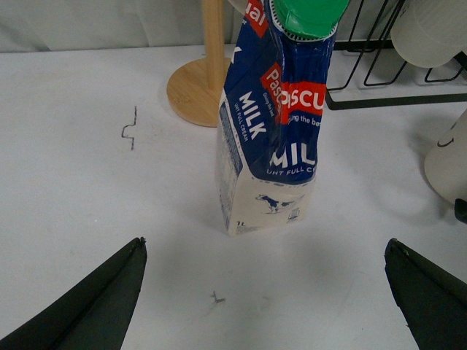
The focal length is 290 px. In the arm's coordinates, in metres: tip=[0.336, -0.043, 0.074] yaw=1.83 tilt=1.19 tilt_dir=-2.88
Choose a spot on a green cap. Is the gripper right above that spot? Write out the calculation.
Green cap: pixel (309, 18)
Where the gripper would land: (238, 331)
Gap right in the picture: about 0.018 m
Gap up in the picture: about 0.073 m
Picture right, in the arm's axes = (cos(yaw), sin(yaw)) = (cos(1.83), sin(1.83)) = (-0.256, 0.967)
Picture up, in the arm's axes = (-sin(yaw), cos(yaw)) = (-0.967, -0.256)
Move = gap right * picture right + gap up * picture up = 0.018 * (-0.256, 0.967) + 0.073 * (-0.967, -0.256) = (-0.075, -0.001) m
Goal = tip + move = (0.336, -0.043) + (-0.075, -0.001) = (0.261, -0.044) m
Distance to move = sqrt((-0.075)^2 + (-0.001)^2) = 0.075 m
Lined up (within 0.02 m)? 0.075 >= 0.02, so no
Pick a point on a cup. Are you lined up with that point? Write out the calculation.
Cup: pixel (428, 32)
Where the gripper would land: (238, 331)
Gap right in the picture: about 0.183 m
Gap up in the picture: about 0.247 m
Picture right, in the arm's axes = (cos(yaw), sin(yaw)) = (cos(1.83), sin(1.83)) = (-0.256, 0.967)
Picture up, in the arm's axes = (-sin(yaw), cos(yaw)) = (-0.967, -0.256)
Move = gap right * picture right + gap up * picture up = 0.183 * (-0.256, 0.967) + 0.247 * (-0.967, -0.256) = (-0.286, 0.114) m
Goal = tip + move = (0.336, -0.043) + (-0.286, 0.114) = (0.050, 0.071) m
Distance to move = sqrt((-0.286)^2 + 0.114^2) = 0.308 m
Lined up (within 0.02 m)? 0.308 >= 0.02, so no
